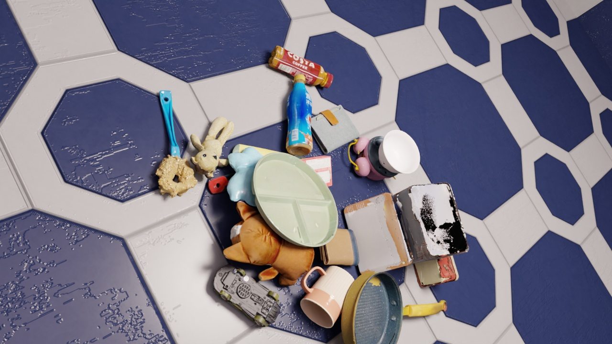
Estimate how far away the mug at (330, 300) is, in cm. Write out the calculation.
Edges: (338, 266), (315, 323)
Real span ~ 13.4 cm
Span in the image = sqrt((338 - 315)**2 + (323 - 266)**2) = 61 px
Focal length ~ 440 px
Distance from the camera = focal length * real span / span in the image = 440 * 13.4 / 61 = 96.7 cm
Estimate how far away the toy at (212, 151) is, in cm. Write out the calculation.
Edges: (218, 117), (207, 178)
Real span ~ 13.5 cm
Span in the image = sqrt((218 - 207)**2 + (178 - 117)**2) = 62 px
Distance from the camera = focal length * real span / span in the image = 440 * 13.5 / 62 = 95.8 cm
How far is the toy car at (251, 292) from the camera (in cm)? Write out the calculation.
Edges: (216, 273), (277, 316)
Real span ~ 15.2 cm
Span in the image = sqrt((277 - 216)**2 + (316 - 273)**2) = 75 px
Distance from the camera = focal length * real span / span in the image = 440 * 15.2 / 75 = 89.2 cm
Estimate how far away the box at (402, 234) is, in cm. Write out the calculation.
Edges: (355, 240), (459, 214)
Real span ~ 25.4 cm
Span in the image = sqrt((459 - 355)**2 + (240 - 214)**2) = 107 px
Distance from the camera = focal length * real span / span in the image = 440 * 25.4 / 107 = 104.4 cm
